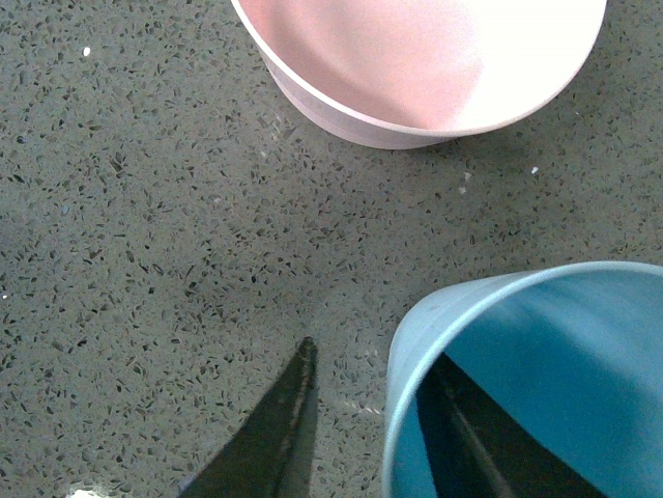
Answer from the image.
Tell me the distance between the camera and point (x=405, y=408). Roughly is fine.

64 millimeters

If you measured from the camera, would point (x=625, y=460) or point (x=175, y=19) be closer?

point (x=625, y=460)

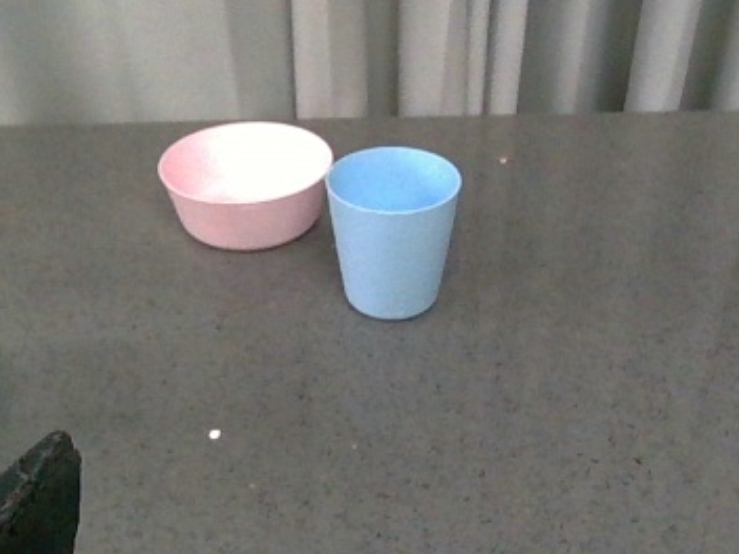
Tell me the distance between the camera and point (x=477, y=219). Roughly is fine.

593 millimeters

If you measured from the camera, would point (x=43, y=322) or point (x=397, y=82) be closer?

point (x=43, y=322)

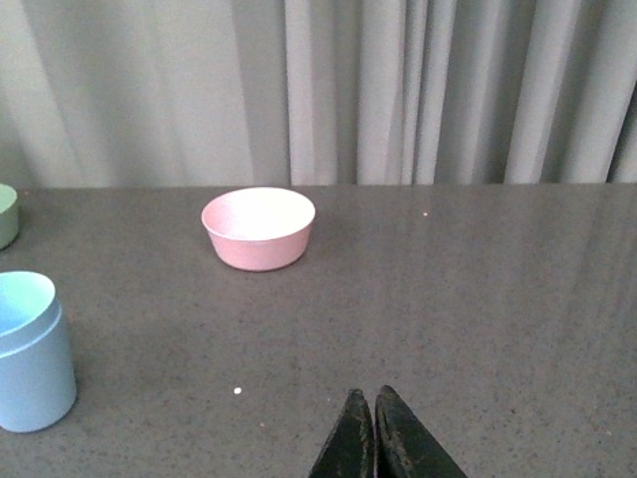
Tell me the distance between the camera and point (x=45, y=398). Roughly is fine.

368 millimeters

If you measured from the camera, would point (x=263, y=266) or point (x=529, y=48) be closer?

point (x=263, y=266)

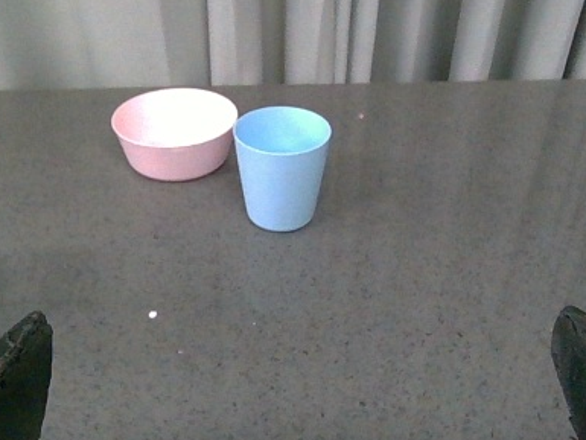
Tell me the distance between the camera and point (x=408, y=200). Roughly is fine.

541 millimeters

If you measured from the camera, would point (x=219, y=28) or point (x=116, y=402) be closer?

point (x=116, y=402)

